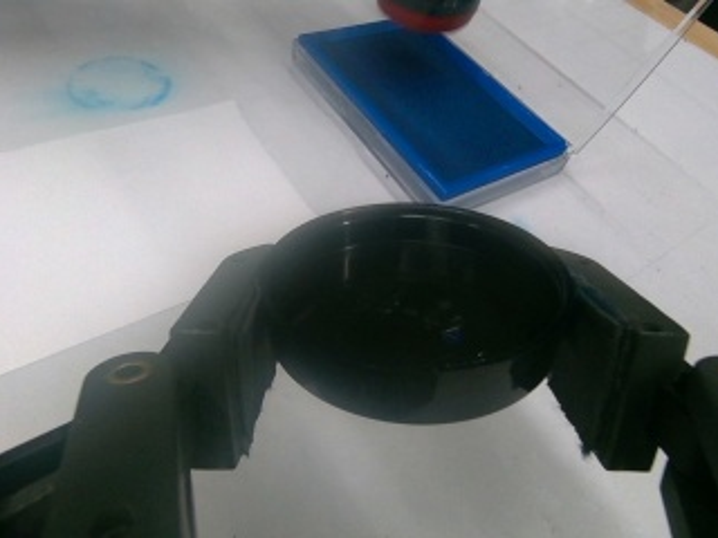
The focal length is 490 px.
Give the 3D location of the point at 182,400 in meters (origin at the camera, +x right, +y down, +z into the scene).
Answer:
(-0.025, 0.019, 0.070)

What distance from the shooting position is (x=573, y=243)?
0.226 m

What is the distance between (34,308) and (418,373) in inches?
6.17

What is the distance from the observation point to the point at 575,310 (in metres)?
0.088

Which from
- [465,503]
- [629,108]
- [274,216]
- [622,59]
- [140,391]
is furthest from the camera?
[622,59]

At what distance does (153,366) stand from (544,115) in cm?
27.6

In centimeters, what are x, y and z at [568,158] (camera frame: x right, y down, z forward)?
(10.7, -5.7, 24.7)

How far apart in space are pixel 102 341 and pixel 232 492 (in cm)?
6.9

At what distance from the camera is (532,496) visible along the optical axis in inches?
6.18

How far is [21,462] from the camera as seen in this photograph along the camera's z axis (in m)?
0.062

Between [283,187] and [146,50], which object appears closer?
[283,187]

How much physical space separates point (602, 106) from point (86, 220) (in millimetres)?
291

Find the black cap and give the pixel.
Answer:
(418, 308)

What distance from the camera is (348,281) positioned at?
0.401ft

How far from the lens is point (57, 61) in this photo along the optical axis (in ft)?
0.823

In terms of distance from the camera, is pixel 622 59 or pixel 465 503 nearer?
pixel 465 503

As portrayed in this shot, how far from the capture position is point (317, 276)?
118mm

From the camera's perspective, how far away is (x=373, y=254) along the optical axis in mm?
128
